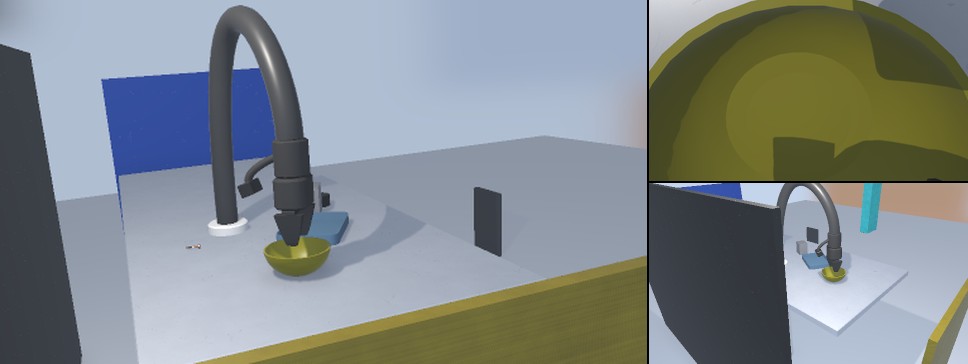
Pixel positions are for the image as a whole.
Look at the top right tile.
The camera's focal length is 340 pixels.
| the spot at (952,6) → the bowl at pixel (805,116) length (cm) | 7 |
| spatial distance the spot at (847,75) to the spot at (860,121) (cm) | 2 |
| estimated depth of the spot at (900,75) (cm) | 13 |
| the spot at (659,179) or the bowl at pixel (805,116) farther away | bowl at pixel (805,116) |
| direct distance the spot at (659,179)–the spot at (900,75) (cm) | 10 |
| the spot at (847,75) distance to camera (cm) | 15 |
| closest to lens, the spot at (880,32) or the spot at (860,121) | spot at (880,32) |
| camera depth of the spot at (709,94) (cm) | 14 |
